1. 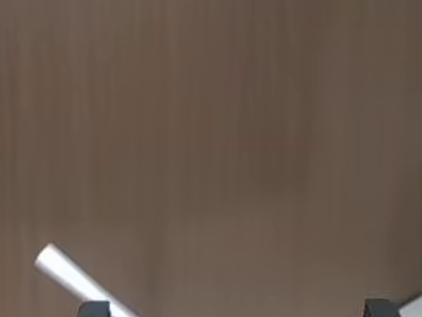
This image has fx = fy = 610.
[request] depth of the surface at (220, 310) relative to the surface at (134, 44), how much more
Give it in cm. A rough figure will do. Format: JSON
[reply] {"result_cm": 10}
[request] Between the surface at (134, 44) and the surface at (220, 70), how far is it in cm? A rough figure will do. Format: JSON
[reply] {"result_cm": 7}
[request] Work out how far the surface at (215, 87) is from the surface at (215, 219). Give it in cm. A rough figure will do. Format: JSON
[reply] {"result_cm": 9}
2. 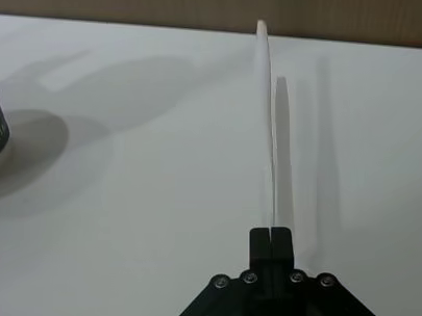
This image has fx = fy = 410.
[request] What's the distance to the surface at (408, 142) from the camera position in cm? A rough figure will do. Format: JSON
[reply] {"result_cm": 23}
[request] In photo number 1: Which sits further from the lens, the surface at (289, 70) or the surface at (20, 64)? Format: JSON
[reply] {"result": "surface at (289, 70)"}
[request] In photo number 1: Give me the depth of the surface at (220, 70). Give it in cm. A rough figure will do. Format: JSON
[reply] {"result_cm": 39}
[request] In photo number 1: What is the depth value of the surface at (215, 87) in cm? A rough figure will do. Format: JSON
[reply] {"result_cm": 39}
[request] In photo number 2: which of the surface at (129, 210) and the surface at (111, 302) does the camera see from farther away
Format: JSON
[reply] {"result": "surface at (129, 210)"}
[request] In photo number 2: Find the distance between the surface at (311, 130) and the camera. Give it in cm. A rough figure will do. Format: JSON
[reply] {"result_cm": 25}
